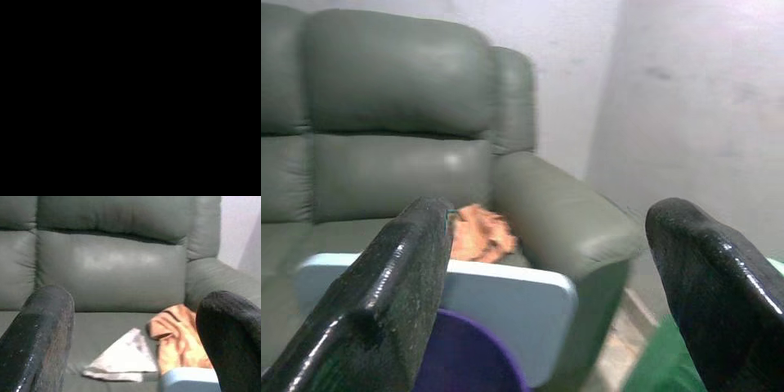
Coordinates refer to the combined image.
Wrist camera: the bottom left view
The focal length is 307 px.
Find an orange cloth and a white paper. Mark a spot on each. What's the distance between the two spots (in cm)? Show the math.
Orange cloth: at (177, 338), depth ≈ 86.2 cm
White paper: at (120, 359), depth ≈ 77.7 cm
Offset across the image ≈ 16.3 cm
Depth offset = 86.2 - 77.7 = 8.5 cm
Distance = √(offset across the image² + depth offset²) = √(16.3² + 8.5²) = 18.4 cm
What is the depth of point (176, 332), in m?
0.873
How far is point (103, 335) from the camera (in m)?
0.861
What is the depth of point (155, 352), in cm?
83.5
